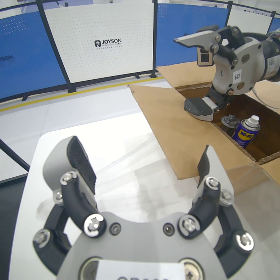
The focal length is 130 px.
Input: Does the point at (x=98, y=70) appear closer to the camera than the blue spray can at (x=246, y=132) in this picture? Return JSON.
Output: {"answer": false}
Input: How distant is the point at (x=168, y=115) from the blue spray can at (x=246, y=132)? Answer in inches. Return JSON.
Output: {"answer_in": 8.7}
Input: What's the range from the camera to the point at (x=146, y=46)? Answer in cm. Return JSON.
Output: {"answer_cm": 208.0}
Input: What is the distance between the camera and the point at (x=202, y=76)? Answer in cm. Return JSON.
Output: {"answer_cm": 34.4}
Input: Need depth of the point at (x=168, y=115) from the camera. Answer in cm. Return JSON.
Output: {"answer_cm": 21.7}
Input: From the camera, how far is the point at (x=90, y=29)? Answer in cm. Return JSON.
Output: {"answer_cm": 168.6}
